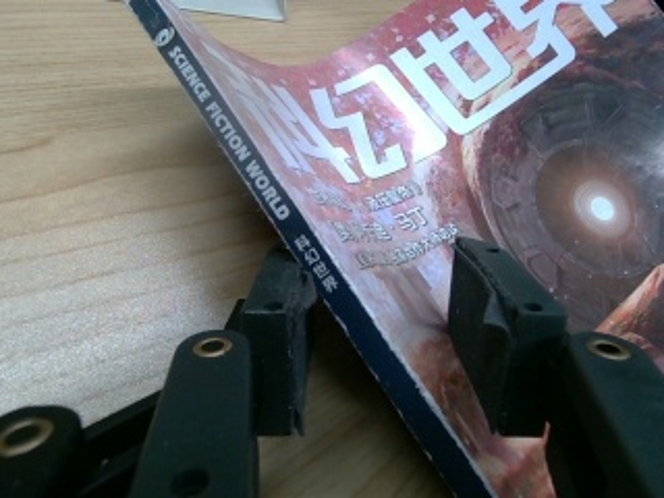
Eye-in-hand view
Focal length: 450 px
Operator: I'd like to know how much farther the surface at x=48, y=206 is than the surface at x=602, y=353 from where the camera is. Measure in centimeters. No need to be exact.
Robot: 4 cm behind.
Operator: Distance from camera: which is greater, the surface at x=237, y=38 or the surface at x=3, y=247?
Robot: The surface at x=237, y=38 sits farther back.
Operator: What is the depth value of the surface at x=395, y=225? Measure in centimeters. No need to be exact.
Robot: 12 cm or so.
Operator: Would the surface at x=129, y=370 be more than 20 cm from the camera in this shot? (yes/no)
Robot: No.
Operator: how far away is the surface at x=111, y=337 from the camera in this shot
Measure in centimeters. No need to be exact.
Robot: About 10 cm.
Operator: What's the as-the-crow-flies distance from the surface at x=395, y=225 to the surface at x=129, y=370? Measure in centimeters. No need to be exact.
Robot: Close to 7 cm.
